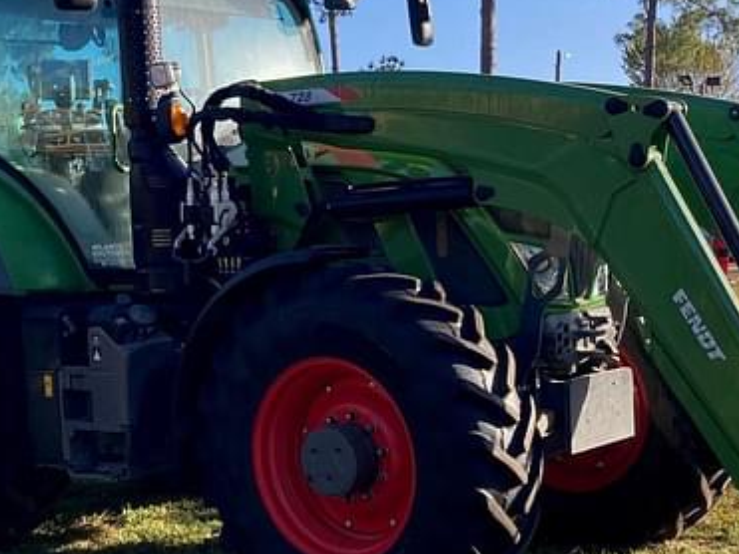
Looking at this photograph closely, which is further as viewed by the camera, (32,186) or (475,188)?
(32,186)

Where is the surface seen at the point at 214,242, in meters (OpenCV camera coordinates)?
(-0.59, -0.13, 4.64)

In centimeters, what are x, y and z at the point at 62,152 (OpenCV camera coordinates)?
(-129, -52, 514)

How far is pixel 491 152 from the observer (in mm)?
4149

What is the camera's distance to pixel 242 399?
409cm

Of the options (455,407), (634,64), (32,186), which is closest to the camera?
(455,407)

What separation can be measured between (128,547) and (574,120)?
8.74 ft

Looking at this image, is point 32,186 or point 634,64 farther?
point 634,64

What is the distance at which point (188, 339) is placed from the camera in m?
4.22

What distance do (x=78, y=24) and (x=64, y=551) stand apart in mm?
2219

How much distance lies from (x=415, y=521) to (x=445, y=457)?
235 millimetres

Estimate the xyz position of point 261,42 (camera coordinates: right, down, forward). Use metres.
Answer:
(-0.48, -1.05, 5.55)

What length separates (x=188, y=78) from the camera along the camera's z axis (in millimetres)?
5208

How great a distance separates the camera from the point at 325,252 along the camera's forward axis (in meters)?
4.02

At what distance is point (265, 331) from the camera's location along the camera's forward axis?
403cm

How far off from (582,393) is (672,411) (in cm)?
78

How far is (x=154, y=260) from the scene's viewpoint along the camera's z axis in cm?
471

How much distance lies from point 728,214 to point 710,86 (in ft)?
8.77

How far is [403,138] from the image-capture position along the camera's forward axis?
436 cm

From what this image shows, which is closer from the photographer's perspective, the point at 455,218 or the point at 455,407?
the point at 455,407

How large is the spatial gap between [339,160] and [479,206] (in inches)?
23.8

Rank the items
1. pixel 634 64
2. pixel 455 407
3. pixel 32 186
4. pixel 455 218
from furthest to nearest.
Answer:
pixel 634 64, pixel 32 186, pixel 455 218, pixel 455 407

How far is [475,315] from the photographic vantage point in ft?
12.5
